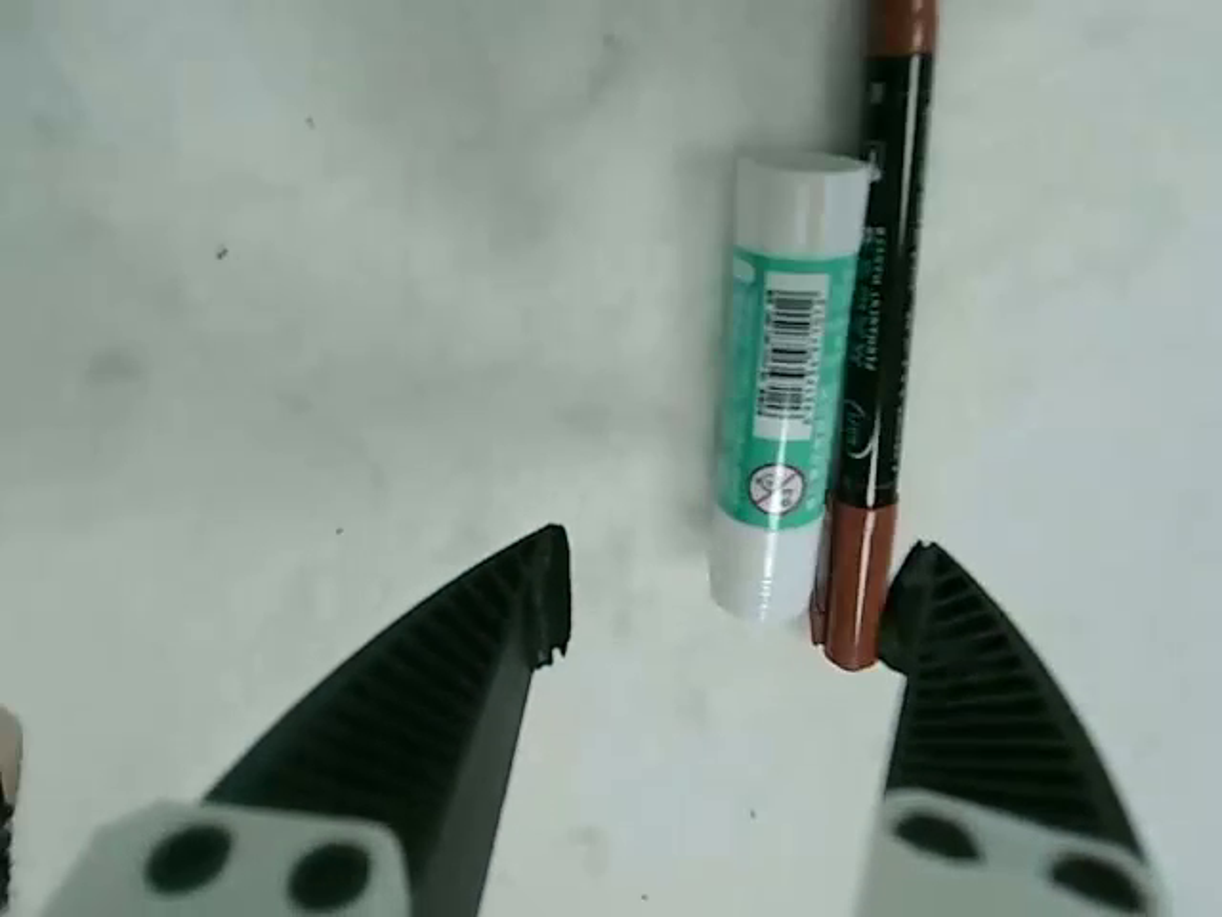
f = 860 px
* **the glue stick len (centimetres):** 9
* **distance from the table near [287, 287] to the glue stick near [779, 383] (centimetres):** 10
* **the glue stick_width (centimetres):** 2
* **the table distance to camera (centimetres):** 17
